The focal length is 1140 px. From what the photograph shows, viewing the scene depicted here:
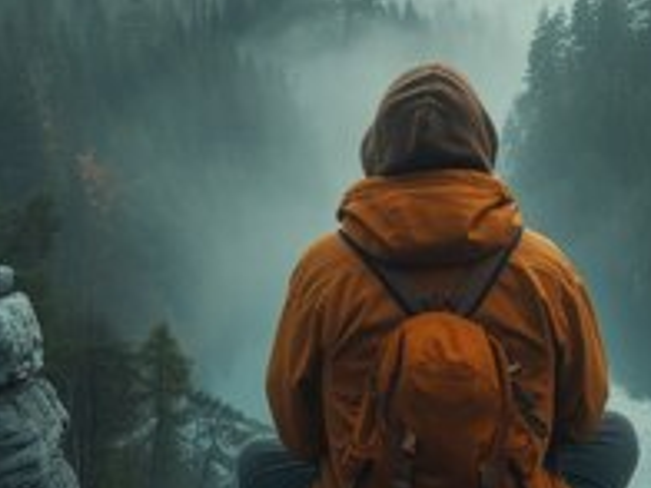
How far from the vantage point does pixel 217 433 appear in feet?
184

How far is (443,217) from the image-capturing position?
482 centimetres

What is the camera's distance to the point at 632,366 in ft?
248

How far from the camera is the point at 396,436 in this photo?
15.1 ft

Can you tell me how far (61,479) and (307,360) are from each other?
32.0m

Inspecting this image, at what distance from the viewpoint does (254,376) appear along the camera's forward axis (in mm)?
77414

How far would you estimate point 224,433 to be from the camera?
185 feet

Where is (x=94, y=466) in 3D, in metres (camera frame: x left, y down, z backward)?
(8.70, 8.56, -44.44)

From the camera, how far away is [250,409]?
70996mm

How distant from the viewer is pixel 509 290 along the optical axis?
15.8 feet

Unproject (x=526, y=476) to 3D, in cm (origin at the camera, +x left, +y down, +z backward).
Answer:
(-86, 99, -473)

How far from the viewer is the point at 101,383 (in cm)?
4548

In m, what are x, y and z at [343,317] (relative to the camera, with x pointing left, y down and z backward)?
(-0.09, 0.32, -4.88)

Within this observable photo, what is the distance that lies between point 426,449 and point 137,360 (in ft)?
136
